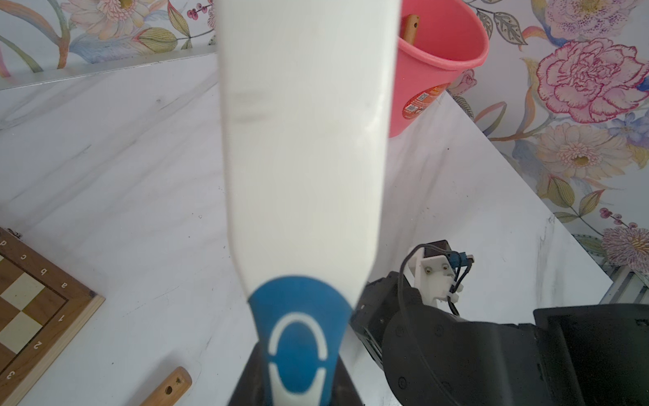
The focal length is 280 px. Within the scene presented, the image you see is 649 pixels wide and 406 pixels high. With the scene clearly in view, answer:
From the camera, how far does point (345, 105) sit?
48 millimetres

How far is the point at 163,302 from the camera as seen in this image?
303mm

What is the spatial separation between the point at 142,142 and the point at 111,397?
11.67 inches

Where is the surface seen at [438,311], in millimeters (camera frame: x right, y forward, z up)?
(70, 182, -63)

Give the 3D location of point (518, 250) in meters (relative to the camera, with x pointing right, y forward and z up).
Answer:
(0.341, 0.533, -0.079)

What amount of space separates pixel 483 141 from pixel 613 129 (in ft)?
0.640

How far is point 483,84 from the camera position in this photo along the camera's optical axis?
690mm

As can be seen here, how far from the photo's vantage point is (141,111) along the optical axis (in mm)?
396

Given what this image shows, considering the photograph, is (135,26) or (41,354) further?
(135,26)

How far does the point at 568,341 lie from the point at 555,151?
1.962ft

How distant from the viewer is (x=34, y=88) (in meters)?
0.354

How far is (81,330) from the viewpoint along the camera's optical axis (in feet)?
0.872

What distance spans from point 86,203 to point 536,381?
0.450 meters

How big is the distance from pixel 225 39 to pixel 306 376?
0.207ft

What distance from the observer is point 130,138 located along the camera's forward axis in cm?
37.1

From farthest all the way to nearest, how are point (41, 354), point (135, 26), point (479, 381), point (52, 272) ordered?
1. point (135, 26)
2. point (52, 272)
3. point (41, 354)
4. point (479, 381)

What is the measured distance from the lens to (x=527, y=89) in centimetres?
63.3

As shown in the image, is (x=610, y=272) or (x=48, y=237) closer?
(x=48, y=237)

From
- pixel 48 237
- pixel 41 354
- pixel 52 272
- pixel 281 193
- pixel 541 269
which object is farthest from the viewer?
pixel 541 269

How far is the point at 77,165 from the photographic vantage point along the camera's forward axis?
0.332 meters

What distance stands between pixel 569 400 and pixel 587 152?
0.605 m

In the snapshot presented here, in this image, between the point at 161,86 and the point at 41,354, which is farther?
the point at 161,86

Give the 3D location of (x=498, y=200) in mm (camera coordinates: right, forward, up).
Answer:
(331, 574, 5)
